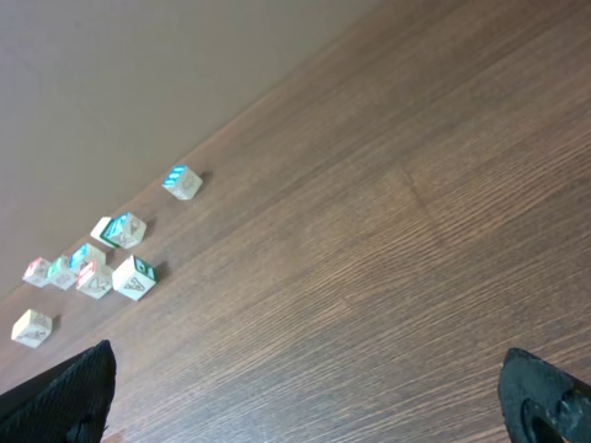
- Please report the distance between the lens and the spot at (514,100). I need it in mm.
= 280
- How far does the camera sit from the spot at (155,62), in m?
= 0.507
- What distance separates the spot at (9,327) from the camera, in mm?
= 604
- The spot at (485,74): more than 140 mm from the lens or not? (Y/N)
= Y
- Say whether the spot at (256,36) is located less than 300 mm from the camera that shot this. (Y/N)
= N
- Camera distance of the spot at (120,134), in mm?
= 559
